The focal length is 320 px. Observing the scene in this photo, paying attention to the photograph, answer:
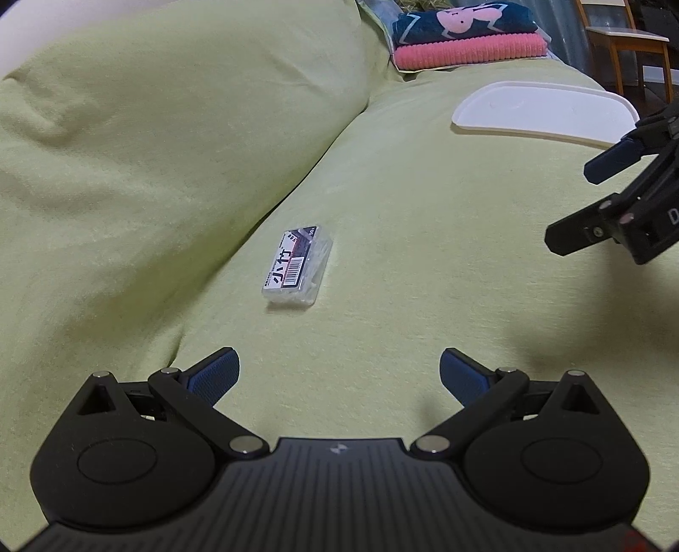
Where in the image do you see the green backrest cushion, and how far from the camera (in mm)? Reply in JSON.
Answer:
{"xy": [169, 127], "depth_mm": 340}

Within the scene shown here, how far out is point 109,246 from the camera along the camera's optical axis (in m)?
0.288

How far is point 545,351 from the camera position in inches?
6.62

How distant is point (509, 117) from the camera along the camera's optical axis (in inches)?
14.13

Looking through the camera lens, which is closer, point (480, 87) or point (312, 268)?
point (312, 268)

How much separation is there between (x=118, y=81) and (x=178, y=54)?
0.103 metres

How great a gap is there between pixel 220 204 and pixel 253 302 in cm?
16.2

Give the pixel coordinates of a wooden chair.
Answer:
(629, 47)

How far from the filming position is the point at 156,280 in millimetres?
343

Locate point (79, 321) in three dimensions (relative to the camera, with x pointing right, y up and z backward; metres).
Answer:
(-0.282, -0.049, -0.252)

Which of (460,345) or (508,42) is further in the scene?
(508,42)

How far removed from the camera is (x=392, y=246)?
30.1 centimetres

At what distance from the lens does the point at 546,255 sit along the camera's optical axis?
211 millimetres

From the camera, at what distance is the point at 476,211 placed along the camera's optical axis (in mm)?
278

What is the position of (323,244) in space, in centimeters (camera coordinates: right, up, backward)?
(-2.0, 3.3, -33.3)

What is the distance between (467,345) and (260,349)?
185mm

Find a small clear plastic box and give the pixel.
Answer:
(298, 268)

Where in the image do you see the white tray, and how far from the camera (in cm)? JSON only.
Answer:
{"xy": [548, 110], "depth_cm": 33.9}

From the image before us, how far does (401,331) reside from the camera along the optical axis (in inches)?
9.19

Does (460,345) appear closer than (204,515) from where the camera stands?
No

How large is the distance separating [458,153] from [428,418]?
12.33 inches
